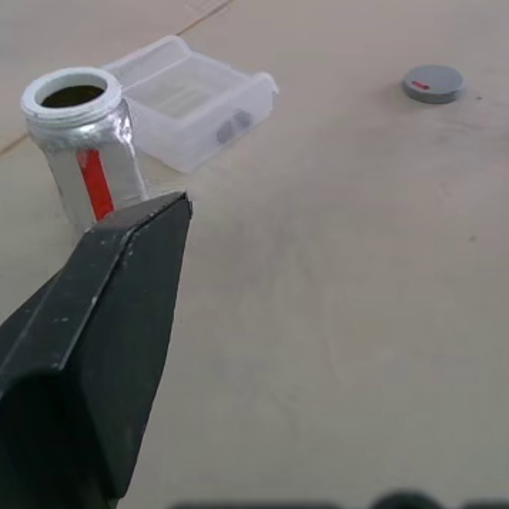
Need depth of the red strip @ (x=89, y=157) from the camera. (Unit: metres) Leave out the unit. 0.256
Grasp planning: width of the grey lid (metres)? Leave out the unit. 0.048
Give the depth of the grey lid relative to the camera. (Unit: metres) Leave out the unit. 0.438
